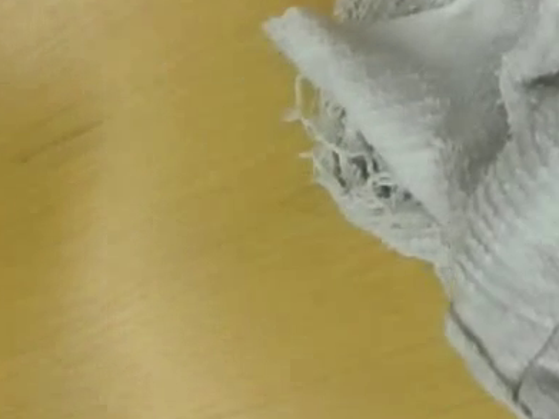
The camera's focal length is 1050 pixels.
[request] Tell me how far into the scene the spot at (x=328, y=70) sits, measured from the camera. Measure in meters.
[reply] 0.301 meters
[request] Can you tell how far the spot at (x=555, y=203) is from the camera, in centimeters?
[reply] 25.2 centimeters
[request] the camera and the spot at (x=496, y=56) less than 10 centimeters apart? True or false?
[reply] False
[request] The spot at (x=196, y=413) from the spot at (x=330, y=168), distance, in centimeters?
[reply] 12.4 centimeters
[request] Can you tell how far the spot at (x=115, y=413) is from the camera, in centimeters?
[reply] 43.4 centimeters
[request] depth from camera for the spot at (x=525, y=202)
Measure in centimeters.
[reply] 25.5 centimeters
